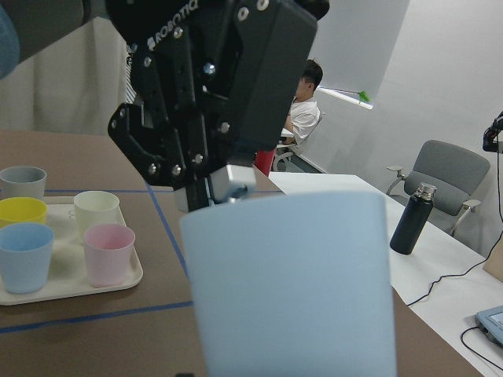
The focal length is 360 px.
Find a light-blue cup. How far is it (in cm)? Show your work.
Position in the image: (25, 241)
Edge pixels: (27, 222), (27, 292)
Size in pixels = 292 - 222 = 70 px
Actual size ≈ 10.2 cm
Distance = focal length * actual size / size in pixels = 360 * 10.2 / 70 = 52.5 cm
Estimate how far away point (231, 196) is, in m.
0.171
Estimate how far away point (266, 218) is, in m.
0.113
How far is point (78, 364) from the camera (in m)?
0.451
